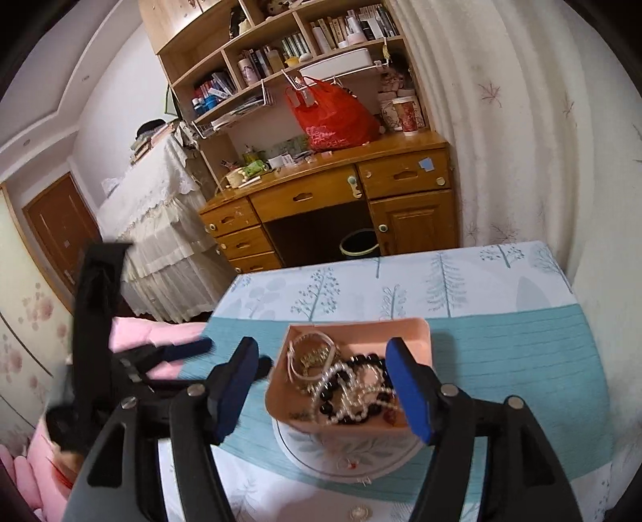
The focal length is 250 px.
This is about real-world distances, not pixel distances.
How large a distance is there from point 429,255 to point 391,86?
3.414 ft

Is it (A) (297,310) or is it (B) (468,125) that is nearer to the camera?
(A) (297,310)

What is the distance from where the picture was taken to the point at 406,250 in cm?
102.6

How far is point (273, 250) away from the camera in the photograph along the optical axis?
1.209 metres

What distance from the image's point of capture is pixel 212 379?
0.079 meters

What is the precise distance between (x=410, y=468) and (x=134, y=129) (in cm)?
240.9

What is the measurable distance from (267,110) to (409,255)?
132.3 cm

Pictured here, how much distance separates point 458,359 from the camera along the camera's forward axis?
0.246 metres

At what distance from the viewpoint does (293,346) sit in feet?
0.977

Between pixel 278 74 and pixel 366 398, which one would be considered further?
pixel 278 74

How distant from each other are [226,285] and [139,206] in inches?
33.25

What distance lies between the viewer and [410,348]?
0.282 m

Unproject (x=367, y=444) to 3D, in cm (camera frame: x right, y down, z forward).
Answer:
(4.8, 17.7, 21.1)

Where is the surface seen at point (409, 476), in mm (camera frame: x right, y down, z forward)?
(85, 194, 168)

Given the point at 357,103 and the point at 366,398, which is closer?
the point at 366,398

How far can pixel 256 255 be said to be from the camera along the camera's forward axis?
1254 millimetres

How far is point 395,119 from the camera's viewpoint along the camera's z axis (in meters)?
0.987
